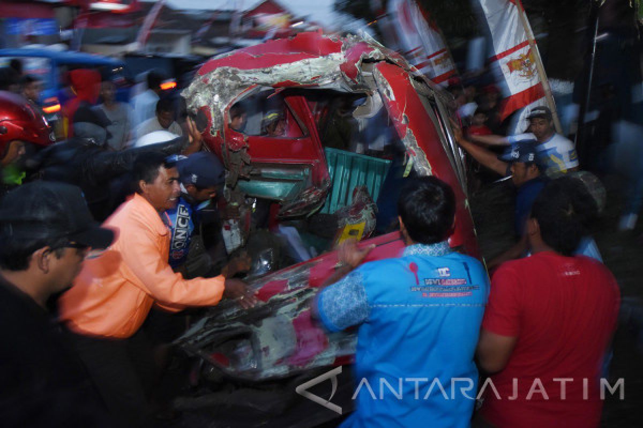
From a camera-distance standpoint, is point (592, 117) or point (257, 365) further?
point (592, 117)

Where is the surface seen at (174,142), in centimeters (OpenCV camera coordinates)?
(-99, -49, 388)

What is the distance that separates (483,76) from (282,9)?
8.65 meters

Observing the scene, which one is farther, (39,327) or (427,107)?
(427,107)

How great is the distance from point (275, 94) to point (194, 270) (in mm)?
1571

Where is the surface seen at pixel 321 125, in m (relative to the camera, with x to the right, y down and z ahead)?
(0.00, -0.75, 4.92)

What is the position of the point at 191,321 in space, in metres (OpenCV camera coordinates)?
(-0.91, 0.75, 4.00)

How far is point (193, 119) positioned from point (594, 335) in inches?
106

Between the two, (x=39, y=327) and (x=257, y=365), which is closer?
(x=39, y=327)

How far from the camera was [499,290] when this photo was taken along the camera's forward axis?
2.19 meters

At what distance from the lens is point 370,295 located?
80.8 inches

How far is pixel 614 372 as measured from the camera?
4160mm

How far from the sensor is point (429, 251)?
7.13ft

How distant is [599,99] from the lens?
6.64 meters

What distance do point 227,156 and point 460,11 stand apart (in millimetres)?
6691

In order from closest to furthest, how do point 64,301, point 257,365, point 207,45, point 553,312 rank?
point 553,312
point 64,301
point 257,365
point 207,45

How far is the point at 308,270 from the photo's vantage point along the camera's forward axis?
3488 mm

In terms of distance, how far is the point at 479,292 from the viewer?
2.20 m

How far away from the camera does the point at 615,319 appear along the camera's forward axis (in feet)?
7.72

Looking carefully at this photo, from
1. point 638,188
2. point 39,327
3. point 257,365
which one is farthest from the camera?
point 638,188

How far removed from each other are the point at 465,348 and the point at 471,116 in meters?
6.22

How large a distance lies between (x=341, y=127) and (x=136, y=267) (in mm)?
3033

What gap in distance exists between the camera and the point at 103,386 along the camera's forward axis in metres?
2.90
